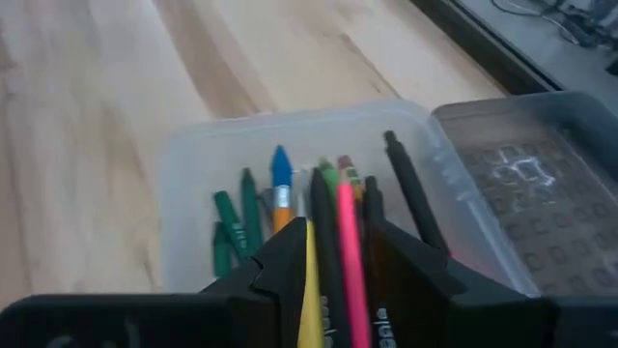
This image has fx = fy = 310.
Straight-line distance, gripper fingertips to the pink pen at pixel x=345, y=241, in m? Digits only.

0.022

